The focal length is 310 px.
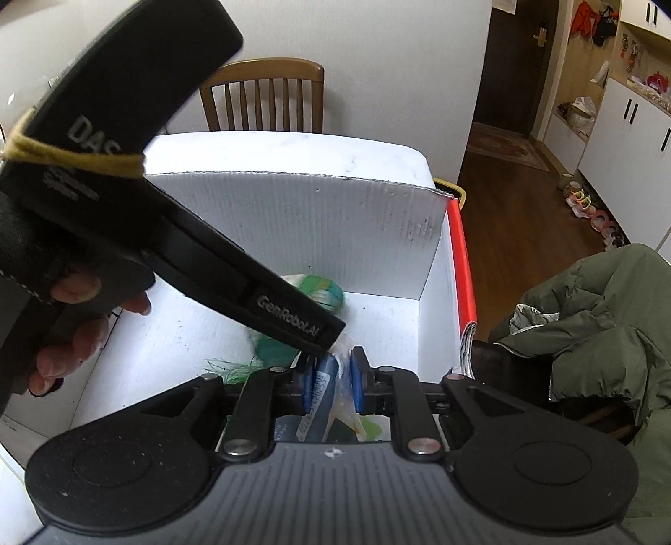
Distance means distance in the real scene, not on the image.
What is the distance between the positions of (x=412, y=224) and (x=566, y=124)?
8.743 ft

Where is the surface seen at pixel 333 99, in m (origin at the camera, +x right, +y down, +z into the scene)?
(0.004, -0.668, 1.034)

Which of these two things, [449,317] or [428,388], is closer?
[428,388]

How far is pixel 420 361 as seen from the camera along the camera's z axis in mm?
216

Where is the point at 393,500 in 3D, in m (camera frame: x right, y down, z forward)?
(0.010, 0.036, 0.042)

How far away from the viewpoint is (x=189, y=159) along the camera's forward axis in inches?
17.16

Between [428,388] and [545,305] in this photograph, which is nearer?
[428,388]

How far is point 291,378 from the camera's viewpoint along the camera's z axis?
96 millimetres

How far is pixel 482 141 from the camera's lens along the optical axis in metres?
2.145

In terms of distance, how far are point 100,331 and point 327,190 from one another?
15.4cm

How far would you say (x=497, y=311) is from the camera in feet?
3.816

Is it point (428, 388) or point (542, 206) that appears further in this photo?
point (542, 206)

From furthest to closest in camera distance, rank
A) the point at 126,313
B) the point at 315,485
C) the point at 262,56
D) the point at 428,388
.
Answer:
the point at 262,56, the point at 126,313, the point at 428,388, the point at 315,485

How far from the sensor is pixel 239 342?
0.235 meters

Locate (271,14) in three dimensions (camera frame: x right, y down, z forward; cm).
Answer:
(-21.2, -91.4, 77.8)

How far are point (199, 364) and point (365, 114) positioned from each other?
110.9 centimetres

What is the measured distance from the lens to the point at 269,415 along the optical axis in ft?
0.225

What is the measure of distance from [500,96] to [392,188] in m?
2.818

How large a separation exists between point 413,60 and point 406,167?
0.780 meters

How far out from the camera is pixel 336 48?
34.30 inches

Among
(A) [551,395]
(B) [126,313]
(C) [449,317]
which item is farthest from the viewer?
(A) [551,395]

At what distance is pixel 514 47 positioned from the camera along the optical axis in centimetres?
170.8

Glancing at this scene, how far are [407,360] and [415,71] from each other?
106.6 cm
